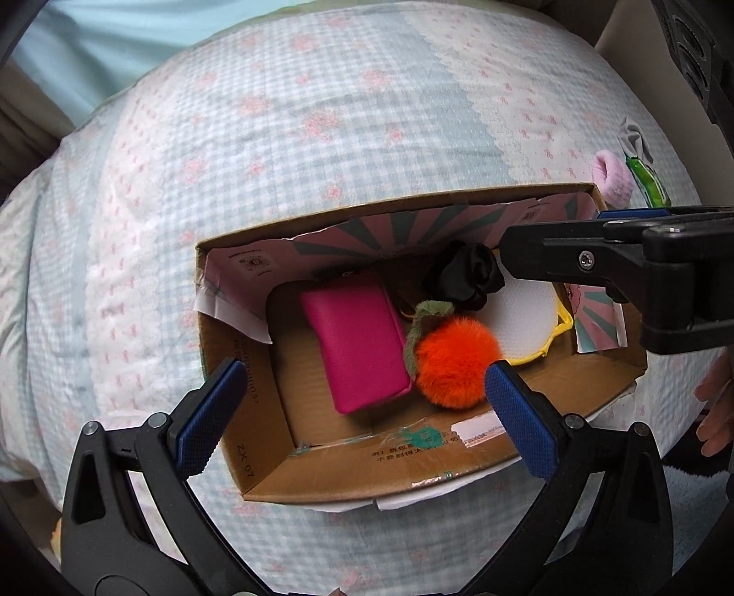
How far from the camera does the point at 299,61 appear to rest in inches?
12.89

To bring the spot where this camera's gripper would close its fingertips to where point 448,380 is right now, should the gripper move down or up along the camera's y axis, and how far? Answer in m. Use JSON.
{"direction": "down", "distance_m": 0.036}

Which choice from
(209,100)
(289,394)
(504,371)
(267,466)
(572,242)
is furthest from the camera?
(209,100)

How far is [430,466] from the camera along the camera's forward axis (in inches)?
5.68

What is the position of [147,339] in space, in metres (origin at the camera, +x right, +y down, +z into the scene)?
(-0.257, 0.069, 0.251)

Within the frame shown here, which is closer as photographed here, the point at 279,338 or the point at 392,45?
the point at 279,338

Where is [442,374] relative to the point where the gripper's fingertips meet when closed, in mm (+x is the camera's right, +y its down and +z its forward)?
(53, 31, 55)

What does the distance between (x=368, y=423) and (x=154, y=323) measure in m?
0.259

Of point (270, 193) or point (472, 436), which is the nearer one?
point (472, 436)

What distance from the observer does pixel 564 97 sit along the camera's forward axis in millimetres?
308

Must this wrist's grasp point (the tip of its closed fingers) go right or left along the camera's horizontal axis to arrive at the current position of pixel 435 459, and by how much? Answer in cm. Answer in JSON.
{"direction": "right", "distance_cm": 4.3}

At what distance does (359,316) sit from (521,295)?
15.3 centimetres

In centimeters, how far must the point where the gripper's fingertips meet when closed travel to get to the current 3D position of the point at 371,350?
7.2

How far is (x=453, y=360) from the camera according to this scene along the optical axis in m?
0.187

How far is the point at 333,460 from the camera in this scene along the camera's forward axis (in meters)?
0.179

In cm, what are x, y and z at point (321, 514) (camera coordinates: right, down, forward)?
(-4.7, 23.4, 20.7)

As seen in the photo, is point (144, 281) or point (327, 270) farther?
point (144, 281)

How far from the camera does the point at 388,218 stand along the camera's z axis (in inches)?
7.15

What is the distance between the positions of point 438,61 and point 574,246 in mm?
416

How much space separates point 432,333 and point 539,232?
134 millimetres

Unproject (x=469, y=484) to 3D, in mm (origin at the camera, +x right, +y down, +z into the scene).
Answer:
(100, 201, 211)

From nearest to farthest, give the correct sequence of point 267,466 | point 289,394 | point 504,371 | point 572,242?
point 572,242
point 504,371
point 267,466
point 289,394

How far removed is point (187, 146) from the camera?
30.4cm

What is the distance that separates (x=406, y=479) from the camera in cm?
13.5

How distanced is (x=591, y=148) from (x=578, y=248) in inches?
15.91

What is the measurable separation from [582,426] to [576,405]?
0.422 feet

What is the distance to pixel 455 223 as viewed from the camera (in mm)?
200
